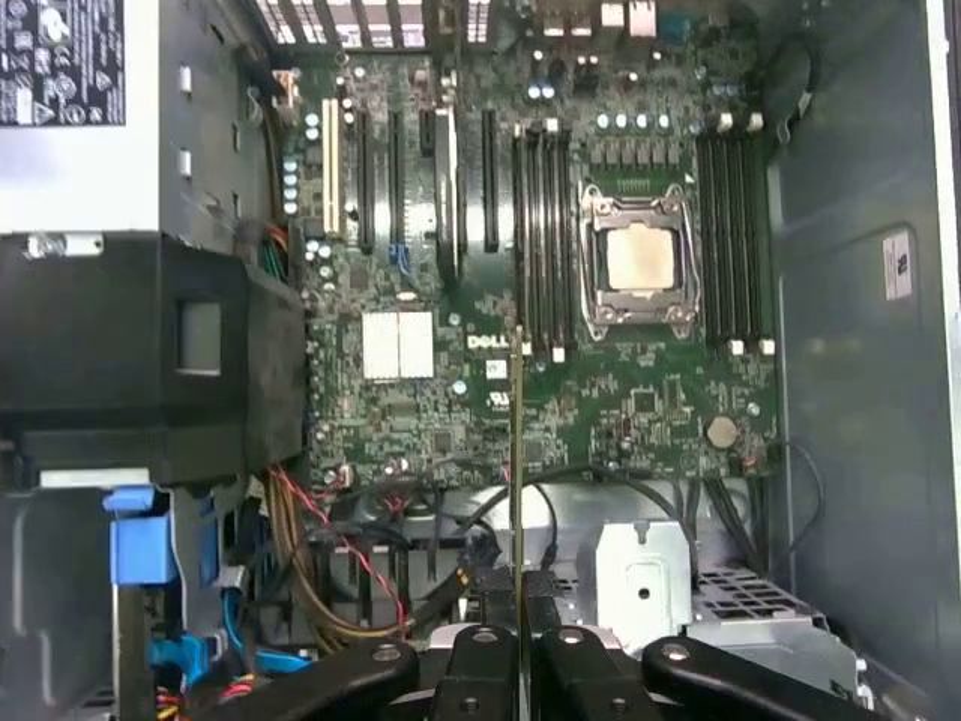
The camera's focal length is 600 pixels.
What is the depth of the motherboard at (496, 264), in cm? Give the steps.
Actual span ≈ 30.3 cm
Edges: (306, 279), (764, 245)
Span in pixels = √((764 − 306)² + (279 − 245)²) = 459 px
Distance = focal length × actual span / span in pixels = 600 × 30.3 / 459 = 39.6 cm
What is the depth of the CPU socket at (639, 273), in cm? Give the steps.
Actual span ≈ 8.2 cm
Edges: (637, 198), (641, 323)
Span in pixels = √((641 − 637)² + (323 − 198)²) = 125 px
Distance = focal length × actual span / span in pixels = 600 × 8.2 / 125 = 39.4 cm
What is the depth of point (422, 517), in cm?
38.2
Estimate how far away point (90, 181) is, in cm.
23.7
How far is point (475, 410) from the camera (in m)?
0.385
